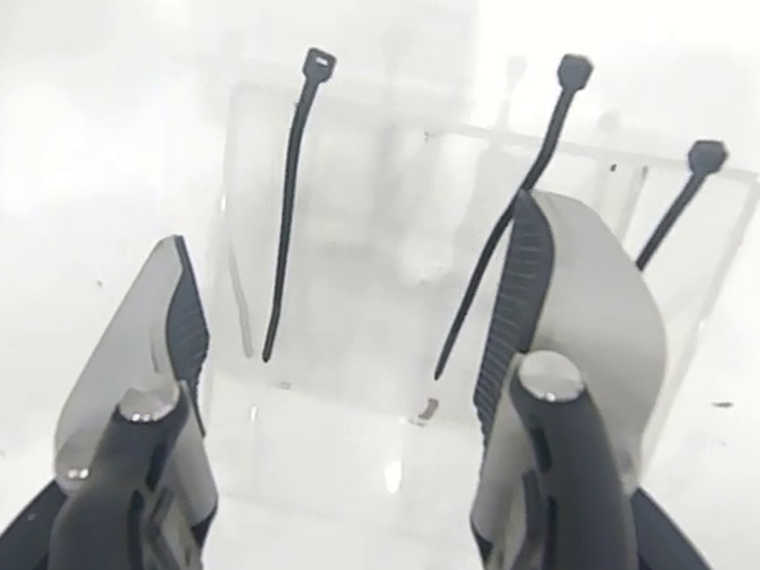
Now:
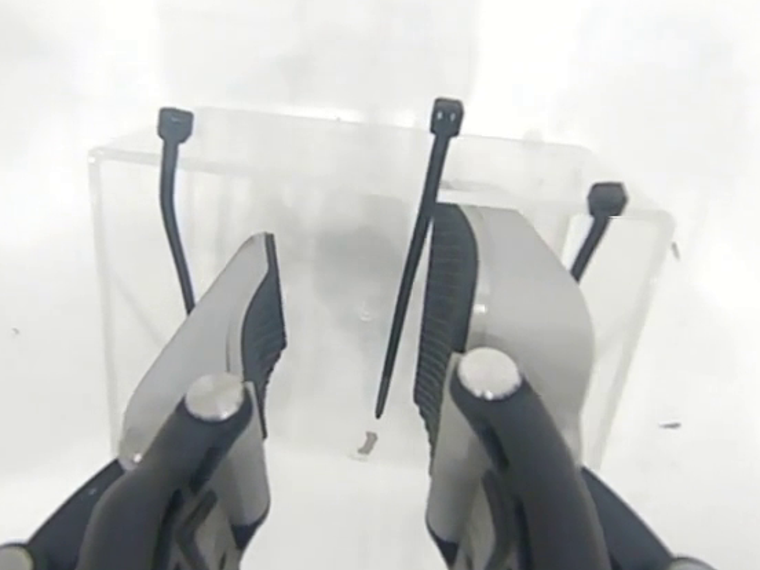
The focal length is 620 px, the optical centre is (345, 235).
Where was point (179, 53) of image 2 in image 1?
[286, 25]
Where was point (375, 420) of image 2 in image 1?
[435, 383]
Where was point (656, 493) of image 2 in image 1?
[701, 473]
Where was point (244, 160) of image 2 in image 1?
[337, 129]
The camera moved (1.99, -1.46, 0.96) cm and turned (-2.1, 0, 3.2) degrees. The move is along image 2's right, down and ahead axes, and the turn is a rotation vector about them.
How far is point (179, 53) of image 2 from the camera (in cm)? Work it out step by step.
Same point in image 1: (286, 25)
Lens distortion: small
Without the rotation = (286, 25) rotated by (2.1, 0, -3.2) degrees = (273, 3)
Parallax in x = 273 - 179 = 94 px
Pixels from centre = 273 - 345 = -72 px
Depth = (focal length * move right - pixels from centre * move ahead) / parallax = (620 * 1.99 - (-72) * 0.96) / 94 = (1233.8 - (-69.12)) / 94 = 1302.92 / 94 = 13.9 cm
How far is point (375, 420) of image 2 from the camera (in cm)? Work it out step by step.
Same point in image 1: (435, 383)
Lens distortion: small
Without the rotation = (435, 383) rotated by (2.1, 0, -3.2) degrees = (442, 354)
Parallax in x = 442 - 375 = 67 px
Pixels from centre = 442 - 345 = 97 px
Depth = (focal length * move right - pixels from centre * move ahead) / parallax = (620 * 1.99 - 97 * 0.96) / 67 = (1233.8 - 93.12) / 67 = 1140.68 / 67 = 17.0 cm
